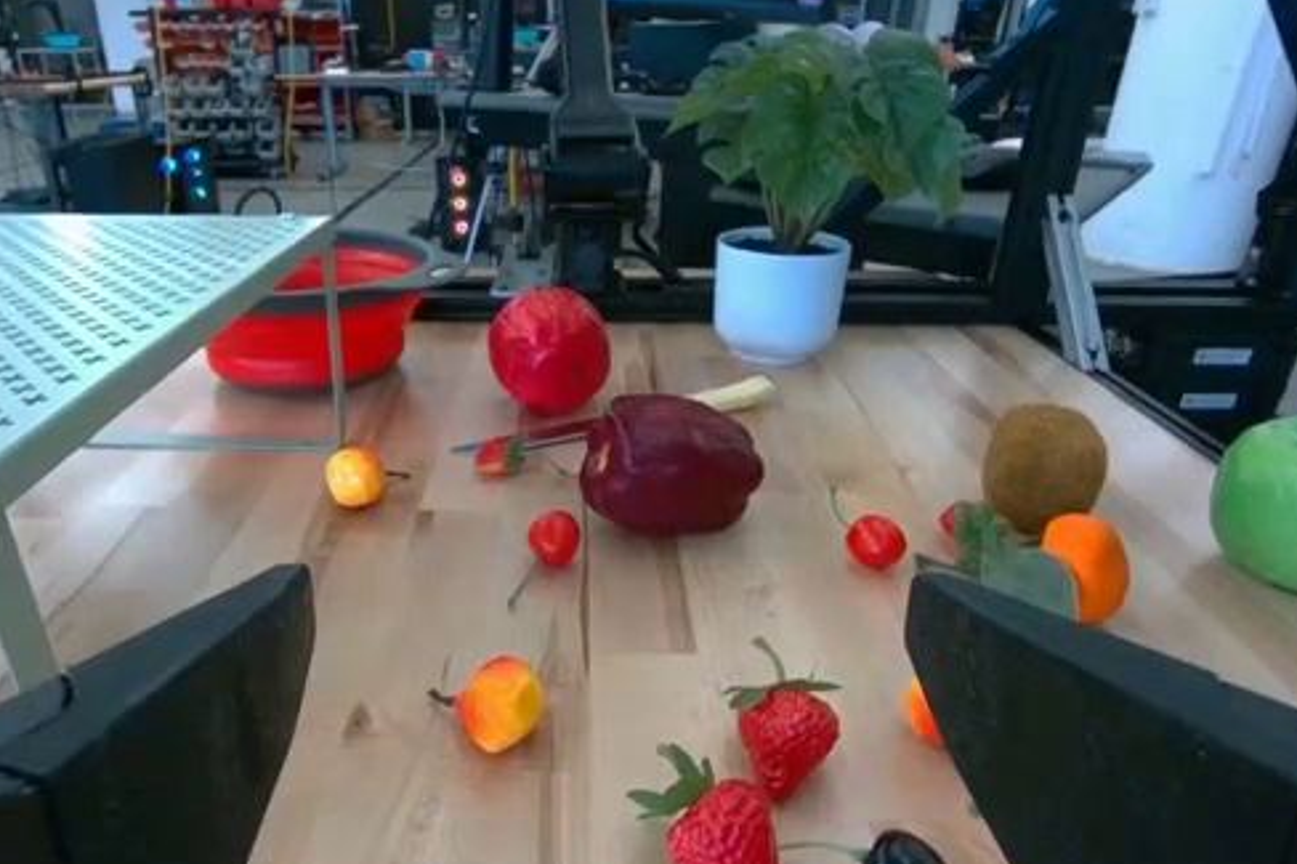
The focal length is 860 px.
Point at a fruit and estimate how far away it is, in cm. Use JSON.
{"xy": [548, 346], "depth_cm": 53.3}
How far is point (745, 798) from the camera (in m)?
0.25
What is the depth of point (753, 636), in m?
0.36
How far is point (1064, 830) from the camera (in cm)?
8.0
